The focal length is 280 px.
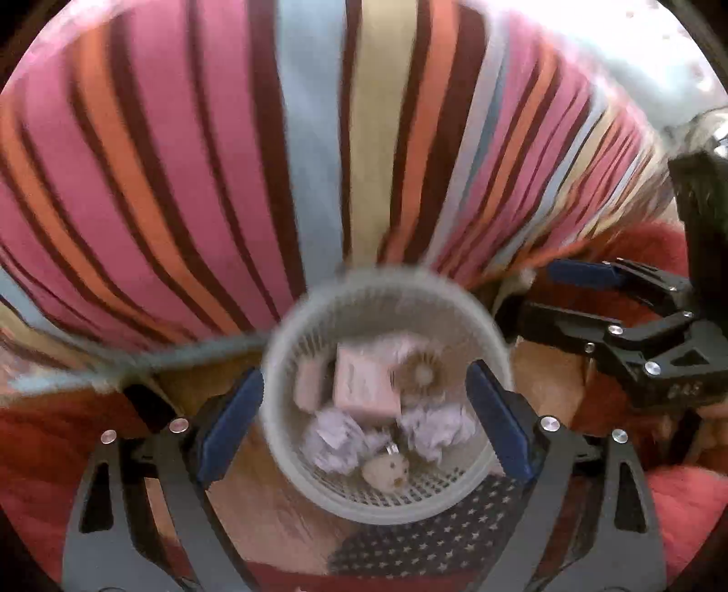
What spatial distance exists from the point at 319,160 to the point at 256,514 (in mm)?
490

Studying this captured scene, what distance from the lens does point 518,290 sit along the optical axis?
496mm

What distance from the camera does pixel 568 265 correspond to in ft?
0.54

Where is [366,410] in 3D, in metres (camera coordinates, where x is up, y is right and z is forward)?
(-0.108, 0.002, 0.253)

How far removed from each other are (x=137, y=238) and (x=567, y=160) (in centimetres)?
37.1

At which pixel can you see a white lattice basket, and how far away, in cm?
[313, 487], 18.8 cm

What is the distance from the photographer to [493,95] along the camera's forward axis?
133 millimetres

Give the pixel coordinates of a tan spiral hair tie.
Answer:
(421,370)

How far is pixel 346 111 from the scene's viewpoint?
12.2 cm

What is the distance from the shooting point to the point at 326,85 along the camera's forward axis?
10.7cm

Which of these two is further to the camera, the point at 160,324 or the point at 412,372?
the point at 412,372

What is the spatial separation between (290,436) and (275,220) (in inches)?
6.78

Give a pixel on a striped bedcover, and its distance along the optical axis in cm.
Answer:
(318, 159), 14.2 cm

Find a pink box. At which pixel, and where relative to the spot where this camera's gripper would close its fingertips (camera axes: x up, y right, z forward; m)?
(364, 384), offset (-0.050, 0.001, 0.132)

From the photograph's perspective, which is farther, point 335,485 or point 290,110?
point 335,485

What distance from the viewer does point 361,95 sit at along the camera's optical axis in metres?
0.12

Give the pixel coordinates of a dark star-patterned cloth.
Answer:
(432, 542)

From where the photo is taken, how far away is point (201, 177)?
0.12 meters

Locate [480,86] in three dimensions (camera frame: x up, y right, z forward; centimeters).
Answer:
(13.1, 7.3, 12.6)

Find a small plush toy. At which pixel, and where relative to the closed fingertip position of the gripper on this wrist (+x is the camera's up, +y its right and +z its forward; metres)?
(386, 469), offset (-0.132, 0.023, 0.103)

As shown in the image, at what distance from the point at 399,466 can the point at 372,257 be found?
201 mm

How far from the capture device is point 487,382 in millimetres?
93
